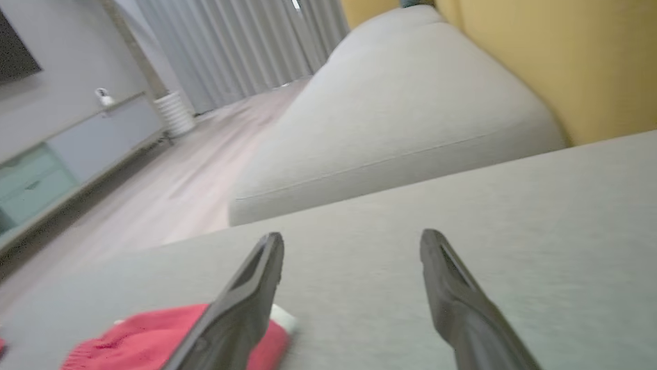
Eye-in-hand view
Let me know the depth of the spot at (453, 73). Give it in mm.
657

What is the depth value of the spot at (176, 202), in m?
1.77

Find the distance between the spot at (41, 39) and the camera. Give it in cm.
259

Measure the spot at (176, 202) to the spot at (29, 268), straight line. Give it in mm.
852

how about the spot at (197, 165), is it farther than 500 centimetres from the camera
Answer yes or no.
no

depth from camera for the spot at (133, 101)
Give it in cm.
284

